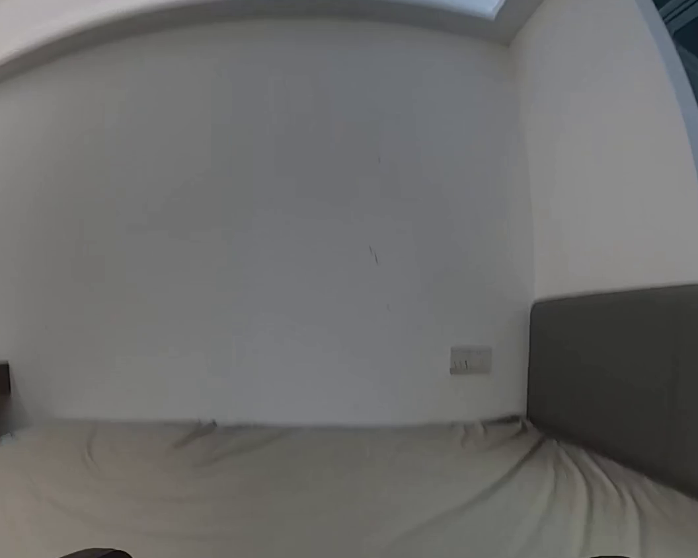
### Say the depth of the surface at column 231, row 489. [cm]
The surface at column 231, row 489 sits about 71.1 cm away.

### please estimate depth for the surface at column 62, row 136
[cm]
Approximately 137.4 cm.

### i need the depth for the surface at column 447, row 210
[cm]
I'd say 146.1 cm.

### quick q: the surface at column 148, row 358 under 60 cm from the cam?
No

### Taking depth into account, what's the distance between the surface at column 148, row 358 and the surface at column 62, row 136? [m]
Best guess: 1.156 m.

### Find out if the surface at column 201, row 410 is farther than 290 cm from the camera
No

